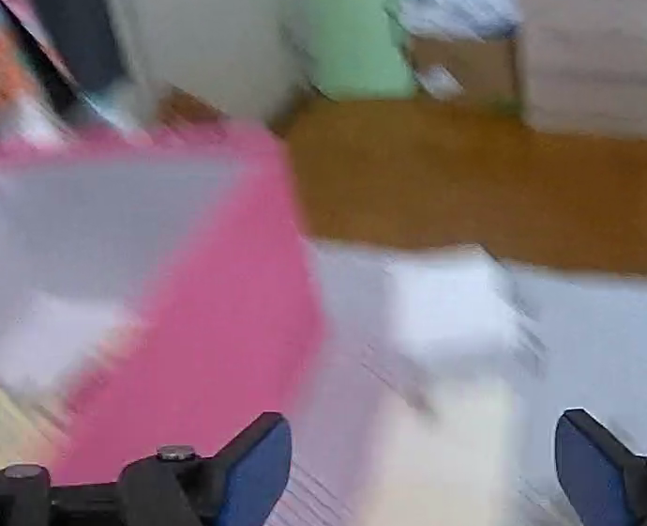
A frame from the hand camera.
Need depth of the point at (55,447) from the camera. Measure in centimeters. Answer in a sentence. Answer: It's about 17.6 centimetres away.
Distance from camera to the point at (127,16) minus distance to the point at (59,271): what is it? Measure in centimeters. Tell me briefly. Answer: 127.7 centimetres, approximately.
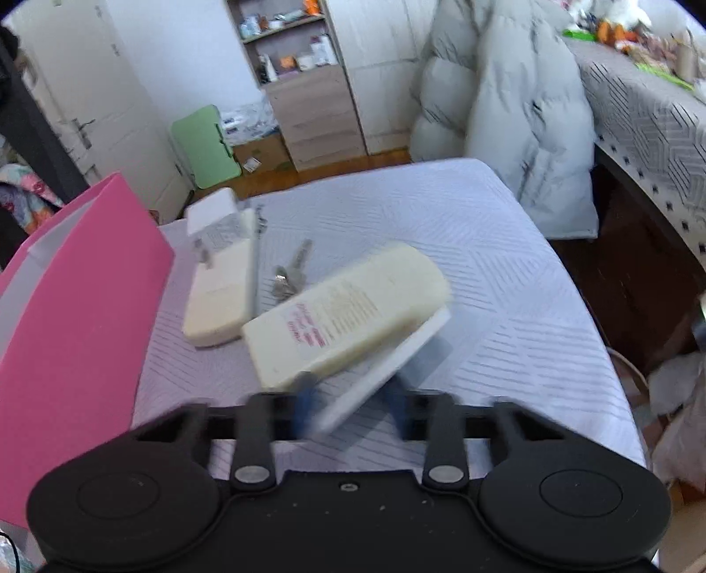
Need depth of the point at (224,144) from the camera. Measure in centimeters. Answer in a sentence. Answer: It's about 197.0 centimetres away.
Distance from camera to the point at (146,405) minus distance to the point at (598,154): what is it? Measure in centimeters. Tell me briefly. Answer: -33.6 centimetres, approximately.
